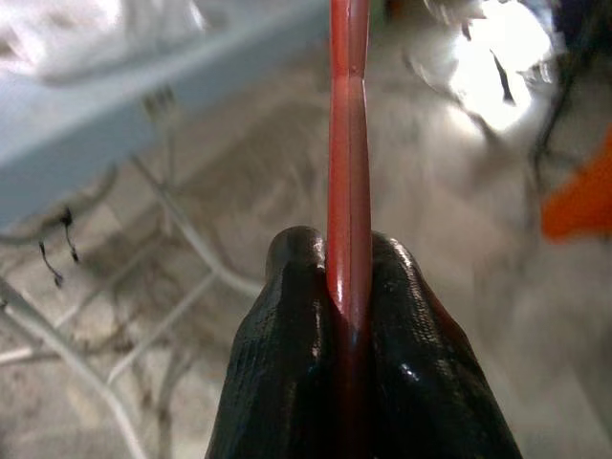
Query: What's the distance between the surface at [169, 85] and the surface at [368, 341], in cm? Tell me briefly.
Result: Roughly 33.1 cm.
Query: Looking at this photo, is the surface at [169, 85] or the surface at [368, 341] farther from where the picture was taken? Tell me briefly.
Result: Farther: the surface at [169, 85]
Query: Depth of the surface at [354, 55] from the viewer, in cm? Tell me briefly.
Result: Somewhere near 9.3 cm.
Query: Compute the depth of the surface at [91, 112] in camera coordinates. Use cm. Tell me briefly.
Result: Its depth is about 30.1 cm.
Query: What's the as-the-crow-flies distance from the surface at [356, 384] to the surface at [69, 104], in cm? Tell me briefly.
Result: Approximately 34.4 cm.
